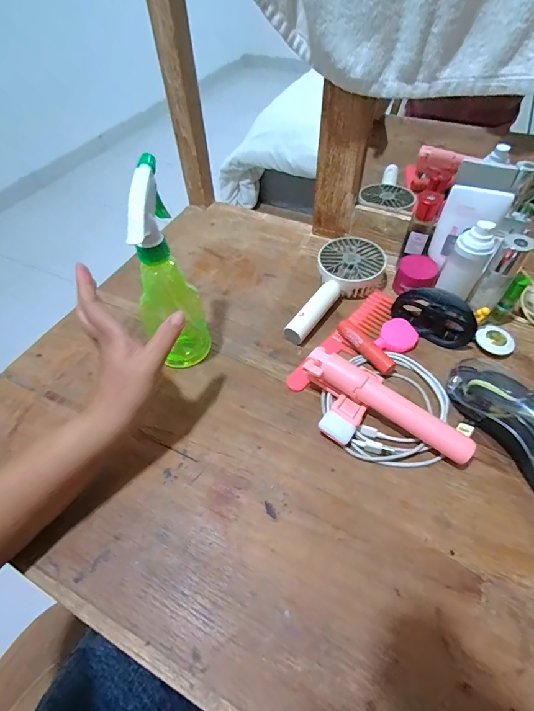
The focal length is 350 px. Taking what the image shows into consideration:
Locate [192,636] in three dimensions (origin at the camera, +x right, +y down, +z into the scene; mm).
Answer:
(-59, 222, 280)

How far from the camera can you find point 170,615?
0.29 meters

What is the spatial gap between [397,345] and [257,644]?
33.9 cm

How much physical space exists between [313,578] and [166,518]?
0.466 feet

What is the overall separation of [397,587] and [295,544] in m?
0.09

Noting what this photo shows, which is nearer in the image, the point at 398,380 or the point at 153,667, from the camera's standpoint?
the point at 153,667

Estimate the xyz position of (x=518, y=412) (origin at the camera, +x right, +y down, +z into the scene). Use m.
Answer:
(0.250, 0.057, 0.351)

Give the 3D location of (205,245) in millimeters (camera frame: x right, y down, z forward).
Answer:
(-105, -188, 603)

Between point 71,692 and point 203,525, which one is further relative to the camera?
point 71,692

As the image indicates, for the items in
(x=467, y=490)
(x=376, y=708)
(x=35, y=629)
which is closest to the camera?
(x=376, y=708)

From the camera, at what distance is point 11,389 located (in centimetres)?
42.3

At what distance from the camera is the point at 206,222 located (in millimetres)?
626

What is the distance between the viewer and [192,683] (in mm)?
262

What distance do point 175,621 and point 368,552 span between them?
17.0 centimetres

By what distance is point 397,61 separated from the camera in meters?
0.38

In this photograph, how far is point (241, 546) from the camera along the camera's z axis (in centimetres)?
31.8

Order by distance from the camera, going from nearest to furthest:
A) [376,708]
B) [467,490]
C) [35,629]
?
[376,708] < [467,490] < [35,629]

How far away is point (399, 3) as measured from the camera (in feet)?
1.15

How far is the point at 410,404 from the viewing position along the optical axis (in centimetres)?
39.3

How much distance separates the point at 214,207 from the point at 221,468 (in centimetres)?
49.7

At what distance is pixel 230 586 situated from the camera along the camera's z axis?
0.982ft

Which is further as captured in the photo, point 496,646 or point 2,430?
point 2,430

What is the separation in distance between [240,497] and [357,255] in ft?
1.17
